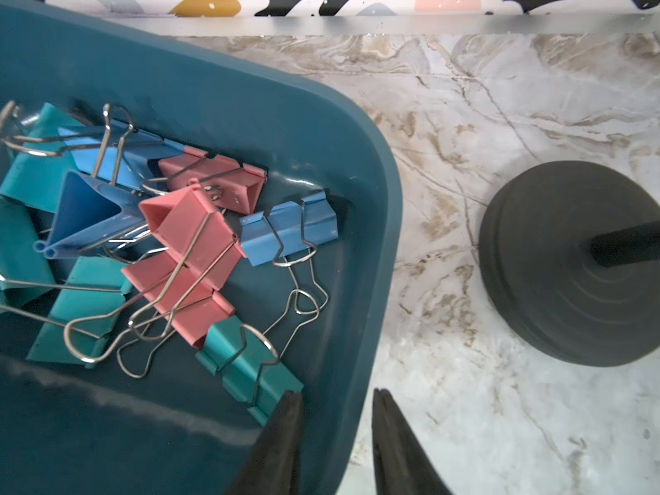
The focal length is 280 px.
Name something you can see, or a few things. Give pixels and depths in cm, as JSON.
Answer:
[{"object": "teal clip", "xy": [248, 368], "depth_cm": 13.1}]

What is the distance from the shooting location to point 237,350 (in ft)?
0.434

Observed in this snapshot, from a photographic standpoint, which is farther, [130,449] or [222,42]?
[222,42]

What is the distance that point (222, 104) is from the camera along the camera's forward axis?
0.414 feet

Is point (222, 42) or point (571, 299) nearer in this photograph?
point (571, 299)

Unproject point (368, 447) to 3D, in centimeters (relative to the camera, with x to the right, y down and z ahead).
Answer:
(2.0, 9.6, 14.3)

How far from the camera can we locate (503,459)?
0.143 m

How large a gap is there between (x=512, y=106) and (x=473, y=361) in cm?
16.1

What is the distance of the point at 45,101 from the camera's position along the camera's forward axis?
0.158 meters

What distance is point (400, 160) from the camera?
177 mm

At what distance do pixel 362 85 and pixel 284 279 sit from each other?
134 millimetres

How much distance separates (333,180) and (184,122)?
3.24 inches

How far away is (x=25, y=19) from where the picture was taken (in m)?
0.117

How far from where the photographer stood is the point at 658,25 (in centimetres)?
21.0

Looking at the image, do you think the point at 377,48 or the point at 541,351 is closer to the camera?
the point at 541,351

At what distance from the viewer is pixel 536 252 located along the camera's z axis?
5.83 inches

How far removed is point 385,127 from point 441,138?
3.7 cm

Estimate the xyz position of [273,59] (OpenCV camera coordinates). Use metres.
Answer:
(-0.039, -0.121, 0.193)
